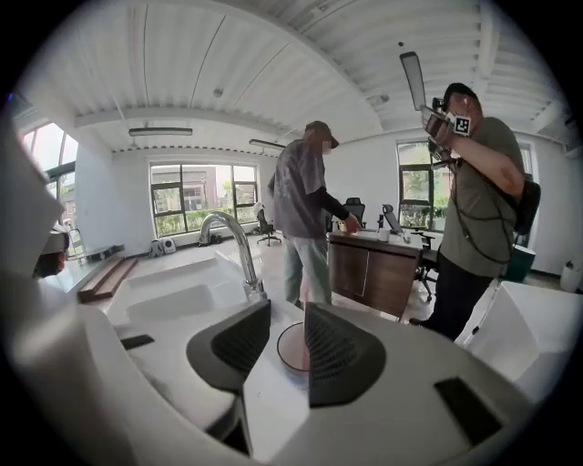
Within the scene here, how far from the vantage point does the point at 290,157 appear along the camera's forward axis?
0.79 metres

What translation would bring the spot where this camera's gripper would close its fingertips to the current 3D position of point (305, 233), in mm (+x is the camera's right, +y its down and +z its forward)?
(92, -39, 713)

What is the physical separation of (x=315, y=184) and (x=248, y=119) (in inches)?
96.26

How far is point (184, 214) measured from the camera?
3.26 m

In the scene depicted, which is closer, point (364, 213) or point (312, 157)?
point (312, 157)

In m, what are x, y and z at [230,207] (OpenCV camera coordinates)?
(-1.958, -0.739, 4.117)

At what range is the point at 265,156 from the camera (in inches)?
166.55

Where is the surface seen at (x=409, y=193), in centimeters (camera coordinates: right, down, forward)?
(258.9, -82.9, 240.2)

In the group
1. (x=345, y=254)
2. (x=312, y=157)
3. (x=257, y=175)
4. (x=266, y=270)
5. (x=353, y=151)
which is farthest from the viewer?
(x=257, y=175)

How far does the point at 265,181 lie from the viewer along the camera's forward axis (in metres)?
4.44

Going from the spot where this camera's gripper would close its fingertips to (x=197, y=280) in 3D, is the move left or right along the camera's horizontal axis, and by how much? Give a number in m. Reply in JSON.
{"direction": "left", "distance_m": 0.380}

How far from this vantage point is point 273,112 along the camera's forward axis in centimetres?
198.9

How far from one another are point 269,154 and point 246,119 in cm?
214.5

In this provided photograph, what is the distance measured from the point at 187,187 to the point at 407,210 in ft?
18.33

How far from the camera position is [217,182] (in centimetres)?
370.4

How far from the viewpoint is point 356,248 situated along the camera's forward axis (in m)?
1.07

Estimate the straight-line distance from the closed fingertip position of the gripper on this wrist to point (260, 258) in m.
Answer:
2.55

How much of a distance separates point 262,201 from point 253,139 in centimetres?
224.2

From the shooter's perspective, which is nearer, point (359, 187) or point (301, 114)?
point (301, 114)

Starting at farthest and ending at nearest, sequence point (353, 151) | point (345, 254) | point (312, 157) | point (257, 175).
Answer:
point (257, 175) → point (353, 151) → point (345, 254) → point (312, 157)

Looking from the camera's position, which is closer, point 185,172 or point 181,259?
point 181,259

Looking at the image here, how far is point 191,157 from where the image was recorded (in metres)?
2.89

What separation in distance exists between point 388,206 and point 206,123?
335.2 cm

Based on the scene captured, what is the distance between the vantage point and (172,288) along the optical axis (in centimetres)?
41.5

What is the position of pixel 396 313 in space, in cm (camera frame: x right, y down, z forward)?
(85.3, 67.0, 84.7)

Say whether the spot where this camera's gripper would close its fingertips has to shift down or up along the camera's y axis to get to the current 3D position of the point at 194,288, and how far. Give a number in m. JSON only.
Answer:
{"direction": "down", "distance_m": 0.168}

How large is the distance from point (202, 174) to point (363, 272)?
4.41 m
